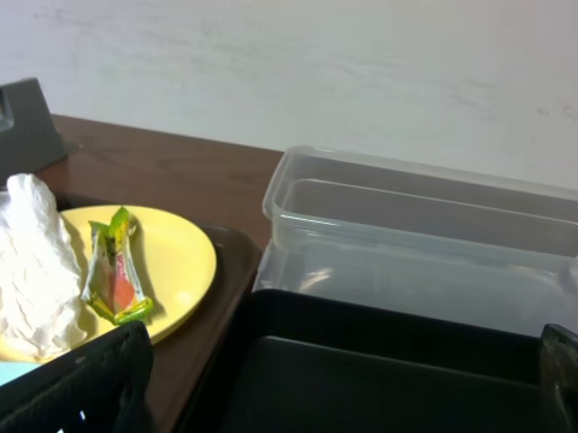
**Question:** how much further forward from the jaw tips to the plate at (175, 254)
A) 9.4 inches B) 16.0 inches
**Answer:** A) 9.4 inches

**Question:** how much further forward from the jaw tips to the napkin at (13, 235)
A) 3.9 inches B) 8.1 inches
**Answer:** B) 8.1 inches

**Question:** Would the gripper have to move left or right to meet the plate at (175, 254)?
A) left B) right
**Answer:** A) left

**Question:** How much do the fingers need to go left or right to get in line with the napkin?
A) right 10.5 inches B) left 10.5 inches
**Answer:** B) left 10.5 inches

